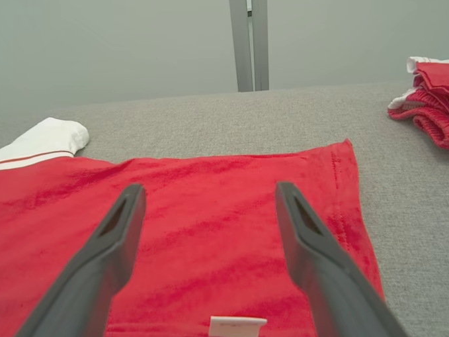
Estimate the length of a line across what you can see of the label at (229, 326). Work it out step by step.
Actual size ≈ 2.6 cm
Opposite edges: (209, 325), (259, 329)
Size in pixels = √((259 − 209)² + (329 − 325)²) = 50 px
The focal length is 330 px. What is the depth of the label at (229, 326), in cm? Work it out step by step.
Distance = focal length × actual size ÷ size in pixels = 330 × 2.6 ÷ 50 = 17.2 cm
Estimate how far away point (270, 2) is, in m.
0.676
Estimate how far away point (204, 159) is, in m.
0.312
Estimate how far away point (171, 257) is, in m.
0.234
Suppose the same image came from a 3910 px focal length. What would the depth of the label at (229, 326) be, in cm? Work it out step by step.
Distance = focal length × actual size ÷ size in pixels = 3910 × 2.6 ÷ 50 = 203.3 cm
